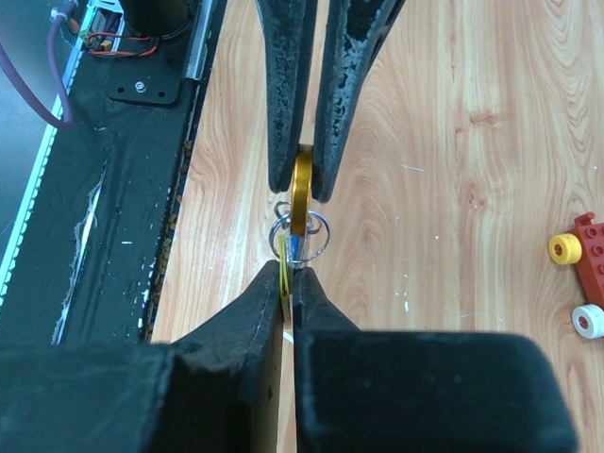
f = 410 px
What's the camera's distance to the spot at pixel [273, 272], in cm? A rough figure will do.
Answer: around 14 cm
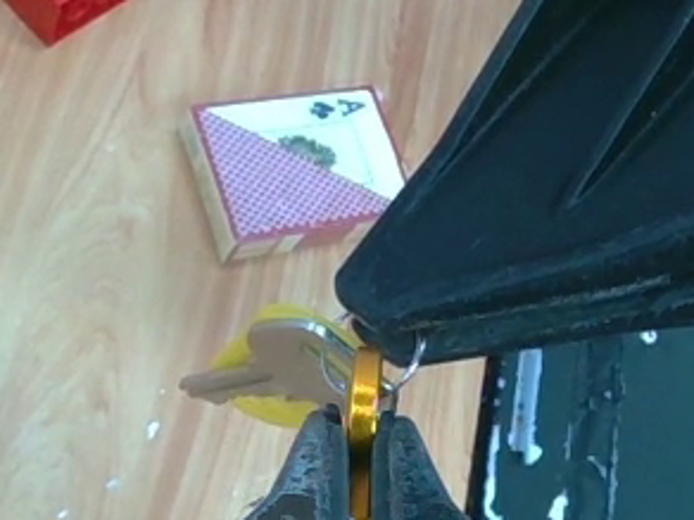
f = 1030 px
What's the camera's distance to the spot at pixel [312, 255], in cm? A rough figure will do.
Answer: around 45 cm
